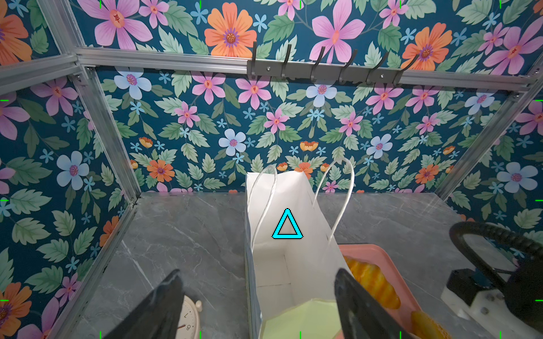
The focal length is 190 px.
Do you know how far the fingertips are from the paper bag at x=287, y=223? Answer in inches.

13.7in.

